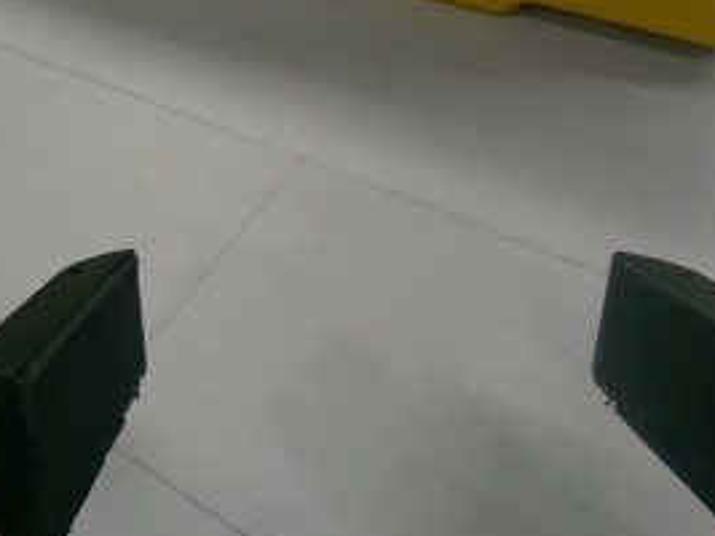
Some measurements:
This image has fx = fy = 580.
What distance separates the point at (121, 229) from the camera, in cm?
roughly 15.7 cm
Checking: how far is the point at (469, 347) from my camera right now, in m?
roughly 0.137 m
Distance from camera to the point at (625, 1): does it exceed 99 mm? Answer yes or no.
yes
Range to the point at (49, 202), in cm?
roughly 16.2 cm
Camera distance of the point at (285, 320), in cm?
roughly 14.0 cm
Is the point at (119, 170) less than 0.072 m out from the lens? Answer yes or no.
no
